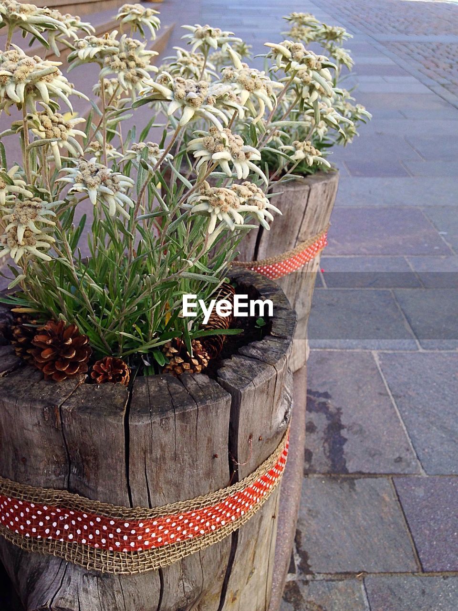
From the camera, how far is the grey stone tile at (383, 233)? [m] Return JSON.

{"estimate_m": 2.10}

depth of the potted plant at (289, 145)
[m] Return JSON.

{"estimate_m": 1.30}

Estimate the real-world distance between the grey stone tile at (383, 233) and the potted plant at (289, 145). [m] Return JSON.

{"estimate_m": 0.85}

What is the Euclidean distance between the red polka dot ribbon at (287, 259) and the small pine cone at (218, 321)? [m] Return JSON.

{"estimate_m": 0.33}

